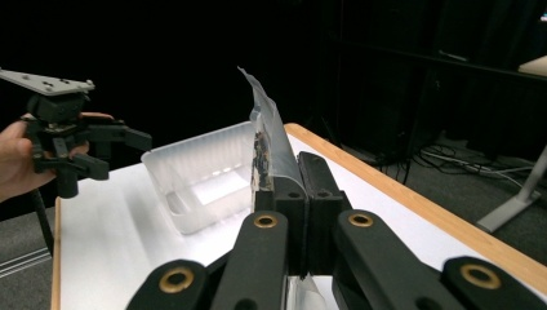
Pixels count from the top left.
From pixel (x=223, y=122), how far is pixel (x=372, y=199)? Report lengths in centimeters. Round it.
110
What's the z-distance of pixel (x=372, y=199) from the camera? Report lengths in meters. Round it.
0.50
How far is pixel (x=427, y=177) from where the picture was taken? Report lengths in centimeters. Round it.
171
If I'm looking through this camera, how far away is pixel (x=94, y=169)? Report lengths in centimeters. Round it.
31
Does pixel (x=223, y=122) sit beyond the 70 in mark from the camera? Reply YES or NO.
NO.
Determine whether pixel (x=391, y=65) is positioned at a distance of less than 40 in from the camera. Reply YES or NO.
NO.
